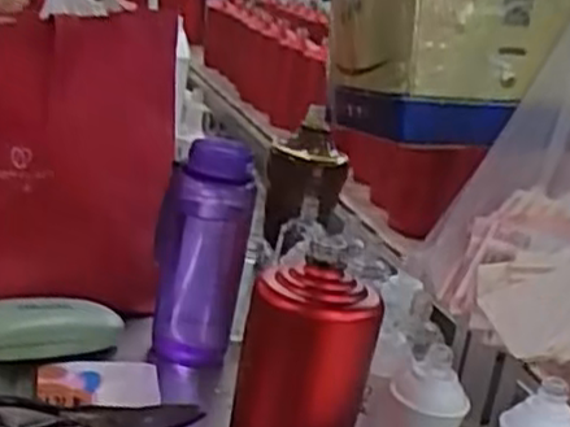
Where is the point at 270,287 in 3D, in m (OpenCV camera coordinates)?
(-0.009, 0.046, 0.549)

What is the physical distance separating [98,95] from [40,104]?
5.1 centimetres

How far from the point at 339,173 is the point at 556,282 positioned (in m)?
0.427

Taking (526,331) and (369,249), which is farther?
(369,249)

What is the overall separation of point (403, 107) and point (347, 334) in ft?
0.473

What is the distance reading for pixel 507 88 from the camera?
0.547 meters

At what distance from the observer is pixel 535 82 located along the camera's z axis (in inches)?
21.61

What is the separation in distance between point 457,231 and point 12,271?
1.318ft

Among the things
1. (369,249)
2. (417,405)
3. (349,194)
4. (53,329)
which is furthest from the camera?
(349,194)

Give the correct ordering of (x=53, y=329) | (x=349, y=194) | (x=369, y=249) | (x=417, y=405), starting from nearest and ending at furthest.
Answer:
(x=417, y=405)
(x=53, y=329)
(x=369, y=249)
(x=349, y=194)

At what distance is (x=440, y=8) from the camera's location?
0.535 m

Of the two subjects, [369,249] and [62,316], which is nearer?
[62,316]

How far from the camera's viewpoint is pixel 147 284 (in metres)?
0.814

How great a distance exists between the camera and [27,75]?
74.6 cm

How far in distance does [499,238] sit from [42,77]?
16.12 inches

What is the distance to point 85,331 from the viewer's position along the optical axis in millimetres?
754

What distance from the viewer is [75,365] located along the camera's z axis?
721 mm

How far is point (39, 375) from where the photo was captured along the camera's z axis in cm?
69.9

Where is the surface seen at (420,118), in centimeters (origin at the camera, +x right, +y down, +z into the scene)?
(8.5, -6.0, 56.9)

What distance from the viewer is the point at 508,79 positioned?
0.545 metres

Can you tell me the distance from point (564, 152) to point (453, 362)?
0.166 m

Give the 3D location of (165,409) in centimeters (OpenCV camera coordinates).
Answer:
(-9.4, 15.4, 69.1)

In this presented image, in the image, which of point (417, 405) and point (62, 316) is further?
point (62, 316)
